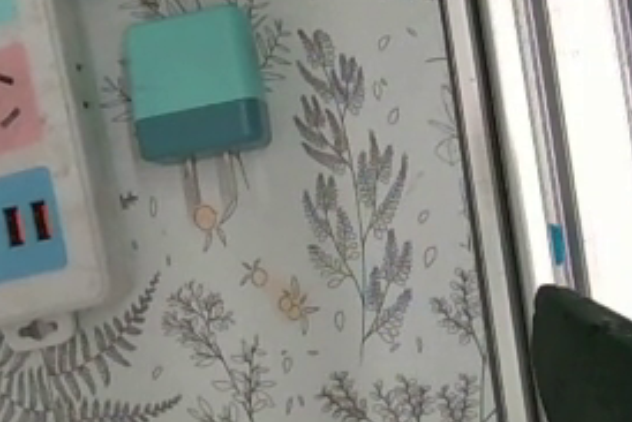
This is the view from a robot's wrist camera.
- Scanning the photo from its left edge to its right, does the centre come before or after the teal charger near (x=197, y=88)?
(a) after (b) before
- a
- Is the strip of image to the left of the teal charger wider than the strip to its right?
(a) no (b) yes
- a
